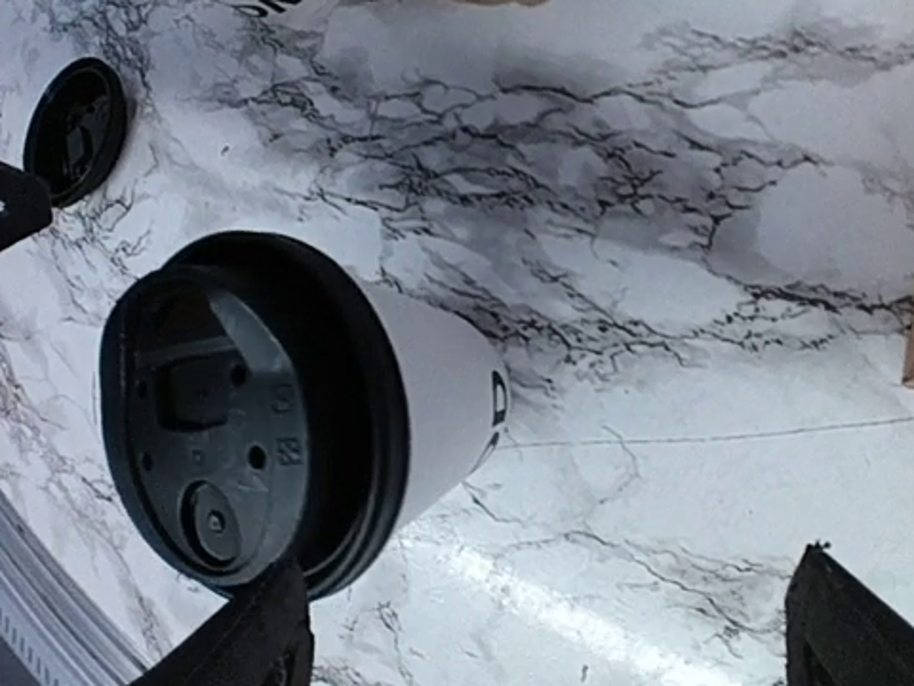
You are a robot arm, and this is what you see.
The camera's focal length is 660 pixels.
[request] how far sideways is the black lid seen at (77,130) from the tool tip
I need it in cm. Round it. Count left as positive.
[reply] 28
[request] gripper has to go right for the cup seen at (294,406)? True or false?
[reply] False.
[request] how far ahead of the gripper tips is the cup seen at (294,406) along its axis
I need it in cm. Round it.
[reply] 3
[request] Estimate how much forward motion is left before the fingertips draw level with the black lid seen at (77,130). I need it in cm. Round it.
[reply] 26
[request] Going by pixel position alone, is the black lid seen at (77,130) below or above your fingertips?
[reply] Above.
